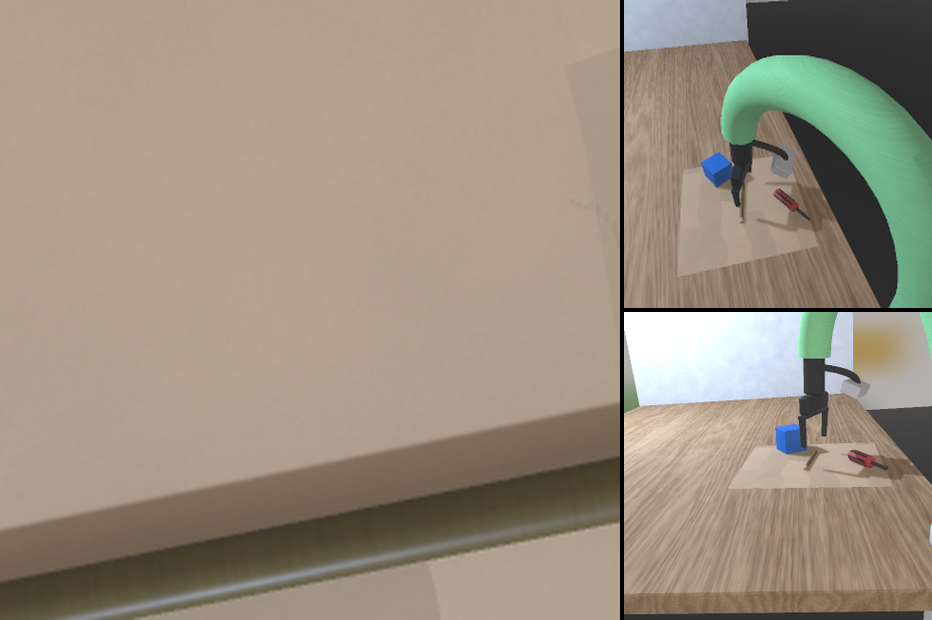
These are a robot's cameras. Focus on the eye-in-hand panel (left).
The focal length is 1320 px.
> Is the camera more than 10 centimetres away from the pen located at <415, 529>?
yes
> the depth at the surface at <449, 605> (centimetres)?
around 18.1 centimetres
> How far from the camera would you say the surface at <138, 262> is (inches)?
around 6.3 inches
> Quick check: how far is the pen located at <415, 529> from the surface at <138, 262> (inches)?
around 1.9 inches
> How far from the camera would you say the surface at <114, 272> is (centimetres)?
around 16.1 centimetres
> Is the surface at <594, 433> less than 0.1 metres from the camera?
no
